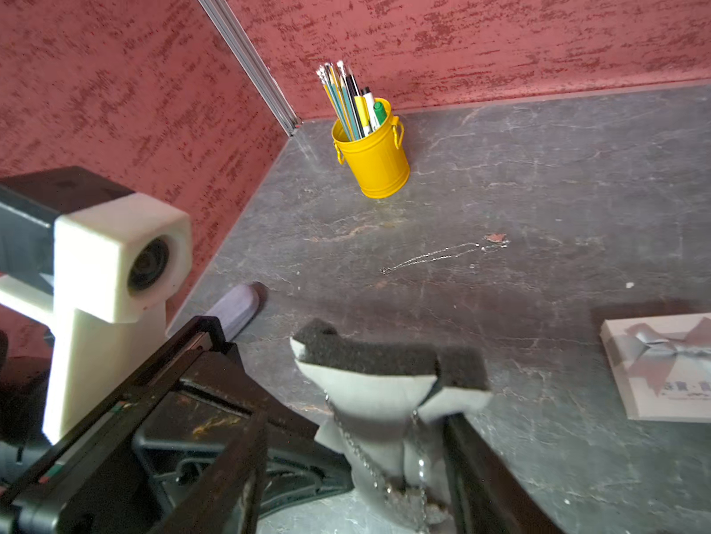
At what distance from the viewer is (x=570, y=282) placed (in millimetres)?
333

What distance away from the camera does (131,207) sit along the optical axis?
0.10m

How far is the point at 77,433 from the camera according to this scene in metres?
0.11

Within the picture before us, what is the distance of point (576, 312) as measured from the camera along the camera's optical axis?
1.043 ft

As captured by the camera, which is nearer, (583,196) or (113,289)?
(113,289)

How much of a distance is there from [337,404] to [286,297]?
410 millimetres

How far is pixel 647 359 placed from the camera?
249 millimetres

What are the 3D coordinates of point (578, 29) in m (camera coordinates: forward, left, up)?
(0.406, -0.303, 0.301)

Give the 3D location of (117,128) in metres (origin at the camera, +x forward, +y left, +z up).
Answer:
(0.521, 0.424, 0.230)

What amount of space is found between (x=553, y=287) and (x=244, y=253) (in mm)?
516

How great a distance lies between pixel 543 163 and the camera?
0.42m

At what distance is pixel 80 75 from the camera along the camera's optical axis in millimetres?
469

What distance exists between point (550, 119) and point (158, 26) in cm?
69.6

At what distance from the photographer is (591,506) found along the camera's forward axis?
250mm

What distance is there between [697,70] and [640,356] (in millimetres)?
397

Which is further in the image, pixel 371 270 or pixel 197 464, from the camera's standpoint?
pixel 371 270

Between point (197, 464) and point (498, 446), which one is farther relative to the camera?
point (498, 446)
